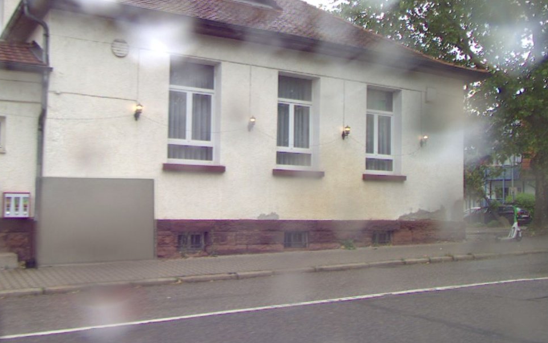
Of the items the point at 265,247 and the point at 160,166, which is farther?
the point at 265,247

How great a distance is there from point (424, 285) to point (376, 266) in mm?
2787

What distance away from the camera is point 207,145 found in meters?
13.7

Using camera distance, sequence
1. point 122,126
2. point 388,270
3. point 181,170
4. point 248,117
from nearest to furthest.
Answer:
point 388,270
point 122,126
point 181,170
point 248,117

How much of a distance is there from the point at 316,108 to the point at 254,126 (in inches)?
81.9

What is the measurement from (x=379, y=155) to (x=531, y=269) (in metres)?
6.31

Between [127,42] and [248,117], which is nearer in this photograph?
[127,42]

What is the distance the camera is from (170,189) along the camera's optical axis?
12669mm

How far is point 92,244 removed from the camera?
1094cm

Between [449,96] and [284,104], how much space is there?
6.04m

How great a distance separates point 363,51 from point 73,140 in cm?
823

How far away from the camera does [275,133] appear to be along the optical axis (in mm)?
14915

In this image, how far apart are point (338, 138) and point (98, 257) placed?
7371 millimetres

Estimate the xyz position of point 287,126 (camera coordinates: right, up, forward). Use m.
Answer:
(0.32, 1.14, 14.99)

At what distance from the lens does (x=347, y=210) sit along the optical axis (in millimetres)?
15727

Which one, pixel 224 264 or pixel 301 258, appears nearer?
pixel 224 264

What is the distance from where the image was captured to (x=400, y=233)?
1686cm

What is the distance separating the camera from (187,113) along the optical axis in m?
13.3

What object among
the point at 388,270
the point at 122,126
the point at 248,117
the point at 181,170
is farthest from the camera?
the point at 248,117

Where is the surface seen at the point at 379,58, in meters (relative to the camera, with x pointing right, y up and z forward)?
(2.88, 3.04, 16.26)

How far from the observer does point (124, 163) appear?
12038 millimetres

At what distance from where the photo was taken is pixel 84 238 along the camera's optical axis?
1086 cm

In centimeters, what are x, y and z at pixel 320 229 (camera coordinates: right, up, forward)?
(119, -146, 1510)
